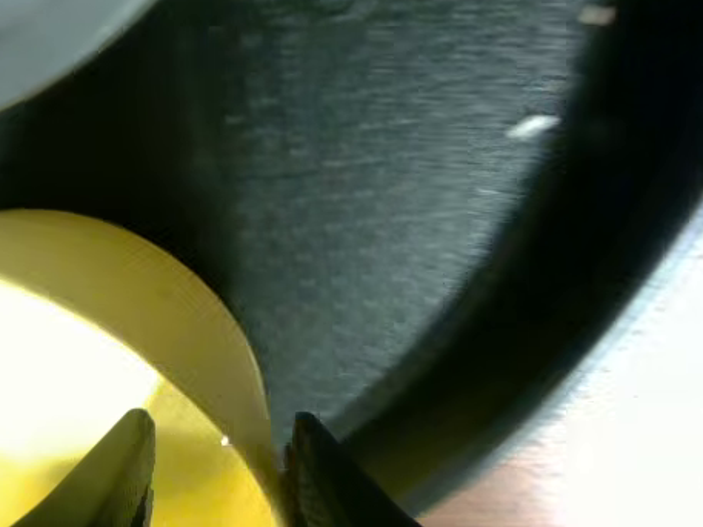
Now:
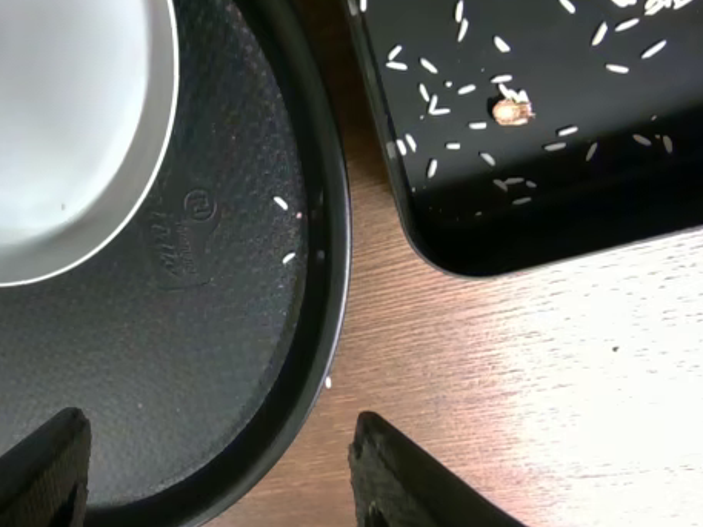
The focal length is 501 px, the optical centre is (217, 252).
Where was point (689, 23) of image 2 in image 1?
out of view
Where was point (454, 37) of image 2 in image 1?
out of view
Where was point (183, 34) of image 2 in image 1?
out of view
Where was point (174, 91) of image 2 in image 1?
out of view
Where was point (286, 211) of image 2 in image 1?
[562, 6]
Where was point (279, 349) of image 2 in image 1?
[442, 318]
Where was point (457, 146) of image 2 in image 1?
out of view
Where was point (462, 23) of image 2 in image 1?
out of view
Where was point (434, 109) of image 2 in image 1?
out of view
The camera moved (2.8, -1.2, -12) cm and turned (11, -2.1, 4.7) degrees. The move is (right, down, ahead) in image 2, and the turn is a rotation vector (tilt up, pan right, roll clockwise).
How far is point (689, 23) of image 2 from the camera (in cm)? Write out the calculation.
In image 1: out of view, so can't triangulate
Estimated depth ≈ 16.3 cm
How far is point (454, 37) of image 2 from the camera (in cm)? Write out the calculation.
In image 1: out of view, so can't triangulate
Estimated depth ≈ 17.6 cm
